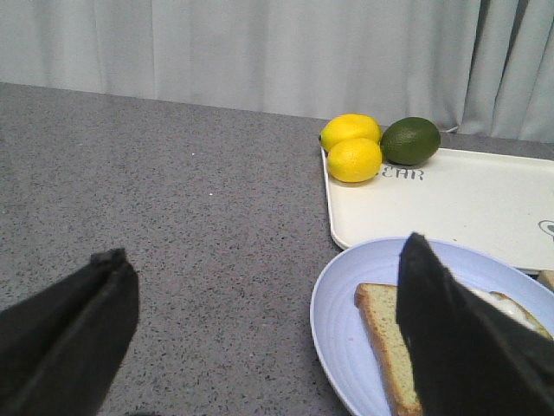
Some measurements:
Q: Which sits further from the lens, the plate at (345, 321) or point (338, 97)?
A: Point (338, 97)
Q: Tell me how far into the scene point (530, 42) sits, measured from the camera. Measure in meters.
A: 0.662 meters
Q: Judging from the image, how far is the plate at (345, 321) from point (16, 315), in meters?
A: 0.312 meters
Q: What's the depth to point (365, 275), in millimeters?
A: 393 millimeters
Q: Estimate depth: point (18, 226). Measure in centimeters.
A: 41.9 centimeters
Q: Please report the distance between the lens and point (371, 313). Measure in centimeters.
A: 33.8 centimeters
